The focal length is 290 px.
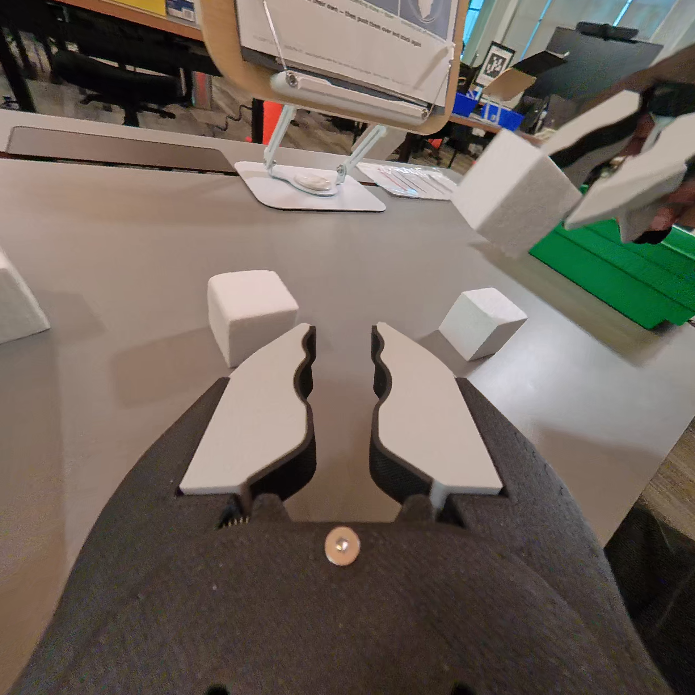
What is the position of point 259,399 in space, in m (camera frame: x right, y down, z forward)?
(-0.026, 0.015, 0.085)

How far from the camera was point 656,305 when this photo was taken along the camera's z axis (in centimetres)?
41.9

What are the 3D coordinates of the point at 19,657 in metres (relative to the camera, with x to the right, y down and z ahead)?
(-0.119, 0.113, 0.106)

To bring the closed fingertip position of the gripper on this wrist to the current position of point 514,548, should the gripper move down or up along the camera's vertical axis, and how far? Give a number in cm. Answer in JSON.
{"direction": "down", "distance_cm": 4.6}

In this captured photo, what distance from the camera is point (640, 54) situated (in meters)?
3.992

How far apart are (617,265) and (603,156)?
31.1 cm

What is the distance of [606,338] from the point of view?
38.9 centimetres

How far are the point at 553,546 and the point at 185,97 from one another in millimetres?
2331

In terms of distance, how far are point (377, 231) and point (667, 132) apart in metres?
0.311

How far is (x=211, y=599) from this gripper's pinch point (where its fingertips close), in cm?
11.3

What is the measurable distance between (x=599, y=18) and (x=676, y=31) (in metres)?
1.220

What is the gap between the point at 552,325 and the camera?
1.232 feet

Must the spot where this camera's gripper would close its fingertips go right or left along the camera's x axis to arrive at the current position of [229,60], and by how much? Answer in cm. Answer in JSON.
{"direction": "left", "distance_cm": 11.3}

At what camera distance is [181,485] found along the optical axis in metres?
0.063

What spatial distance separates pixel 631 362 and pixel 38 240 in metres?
0.636

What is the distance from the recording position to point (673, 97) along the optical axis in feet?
0.611

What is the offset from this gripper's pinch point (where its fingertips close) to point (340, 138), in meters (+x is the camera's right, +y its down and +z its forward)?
(-0.098, -2.783, 3.758)

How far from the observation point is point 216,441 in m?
0.073

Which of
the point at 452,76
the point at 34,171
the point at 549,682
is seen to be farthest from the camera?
the point at 452,76

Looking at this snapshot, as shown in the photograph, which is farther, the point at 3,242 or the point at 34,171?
the point at 34,171

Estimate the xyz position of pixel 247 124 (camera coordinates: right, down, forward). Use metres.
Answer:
(-1.108, -2.475, 3.239)

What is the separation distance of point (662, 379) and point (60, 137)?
832 mm

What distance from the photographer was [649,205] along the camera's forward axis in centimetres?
18.7

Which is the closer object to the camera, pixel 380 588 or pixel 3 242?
pixel 380 588

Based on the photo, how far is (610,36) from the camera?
4162mm

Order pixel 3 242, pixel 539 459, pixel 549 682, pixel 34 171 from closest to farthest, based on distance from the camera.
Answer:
pixel 549 682 < pixel 539 459 < pixel 3 242 < pixel 34 171
